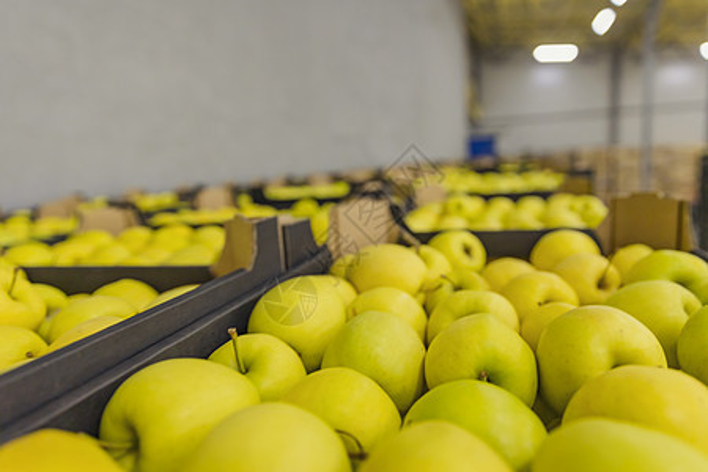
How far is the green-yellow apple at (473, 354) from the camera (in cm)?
35.8
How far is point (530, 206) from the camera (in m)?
2.404
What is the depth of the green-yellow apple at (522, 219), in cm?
91.0
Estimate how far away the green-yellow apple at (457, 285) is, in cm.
55.5
